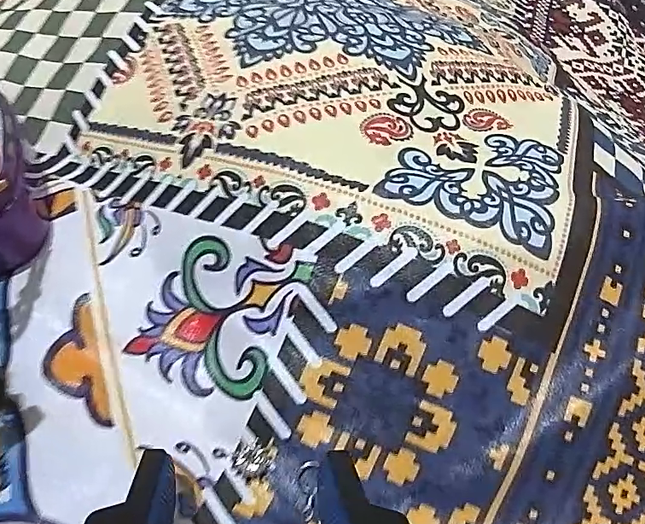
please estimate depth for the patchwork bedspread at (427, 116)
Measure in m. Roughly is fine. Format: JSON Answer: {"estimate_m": 0.17}
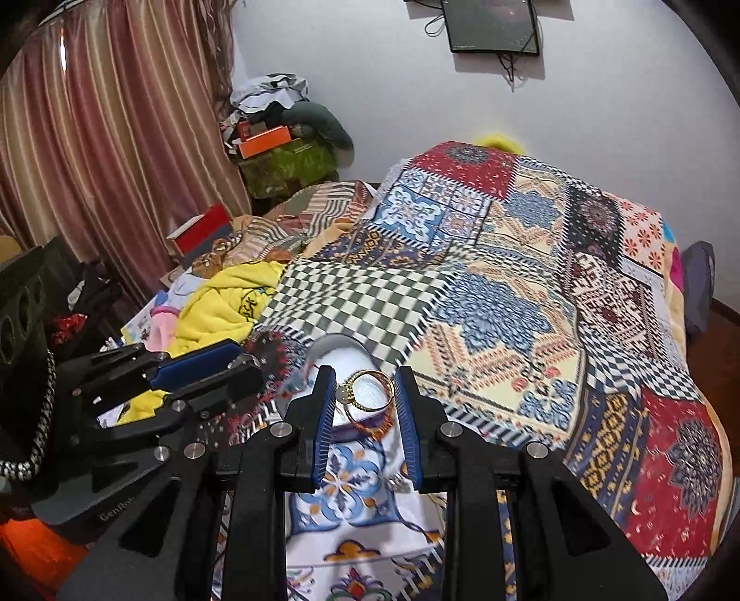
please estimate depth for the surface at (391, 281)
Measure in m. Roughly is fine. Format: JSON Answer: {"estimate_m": 0.32}
